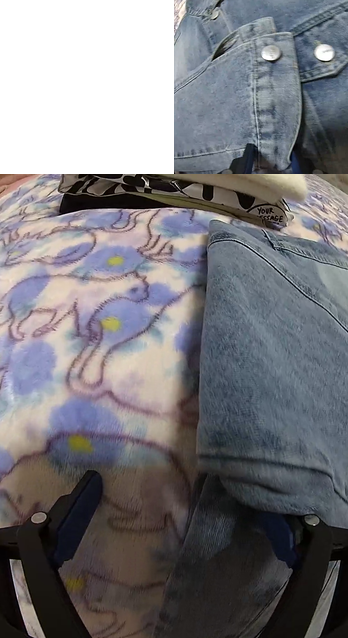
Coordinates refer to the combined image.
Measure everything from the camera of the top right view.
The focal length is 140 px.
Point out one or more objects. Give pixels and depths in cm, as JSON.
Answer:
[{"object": "jacket", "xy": [337, 114], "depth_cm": 9.6}]

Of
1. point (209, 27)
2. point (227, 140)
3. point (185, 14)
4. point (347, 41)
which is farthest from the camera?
point (185, 14)

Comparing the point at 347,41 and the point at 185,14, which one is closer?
the point at 347,41

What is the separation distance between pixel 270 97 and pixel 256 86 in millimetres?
19

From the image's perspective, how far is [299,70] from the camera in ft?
0.384

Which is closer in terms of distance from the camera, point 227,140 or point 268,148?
point 268,148

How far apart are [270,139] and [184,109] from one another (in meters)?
0.172

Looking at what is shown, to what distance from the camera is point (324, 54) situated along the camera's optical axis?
4.18 inches

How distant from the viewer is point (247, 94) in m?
0.140

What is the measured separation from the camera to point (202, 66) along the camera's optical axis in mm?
189

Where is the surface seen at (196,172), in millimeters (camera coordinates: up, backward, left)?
(-145, -184, 120)

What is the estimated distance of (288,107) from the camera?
0.118m

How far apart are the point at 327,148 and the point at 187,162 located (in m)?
0.234

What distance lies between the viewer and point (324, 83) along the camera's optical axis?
0.105 m

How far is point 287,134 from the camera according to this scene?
0.375 ft

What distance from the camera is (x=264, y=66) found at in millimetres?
133

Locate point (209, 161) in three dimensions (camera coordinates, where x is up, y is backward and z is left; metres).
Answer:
(-0.106, -0.166, 0.080)

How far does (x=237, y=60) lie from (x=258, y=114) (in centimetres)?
6.6
